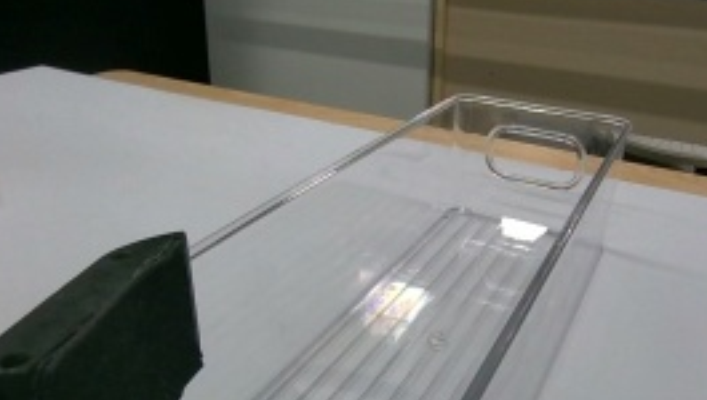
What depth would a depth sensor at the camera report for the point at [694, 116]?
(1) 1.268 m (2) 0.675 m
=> 1
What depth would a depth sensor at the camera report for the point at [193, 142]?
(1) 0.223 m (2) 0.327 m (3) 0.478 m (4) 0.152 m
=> 3
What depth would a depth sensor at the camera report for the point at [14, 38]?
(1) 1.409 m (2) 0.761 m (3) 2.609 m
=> 1
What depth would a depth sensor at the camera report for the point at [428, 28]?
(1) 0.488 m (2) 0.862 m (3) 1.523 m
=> 3
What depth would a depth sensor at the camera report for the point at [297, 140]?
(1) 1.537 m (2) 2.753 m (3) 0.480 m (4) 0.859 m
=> 3
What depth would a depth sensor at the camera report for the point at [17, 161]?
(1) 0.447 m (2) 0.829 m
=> 1
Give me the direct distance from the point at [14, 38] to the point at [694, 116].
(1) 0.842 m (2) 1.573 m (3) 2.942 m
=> 2
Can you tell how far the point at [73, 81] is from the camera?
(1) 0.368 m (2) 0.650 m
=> 2
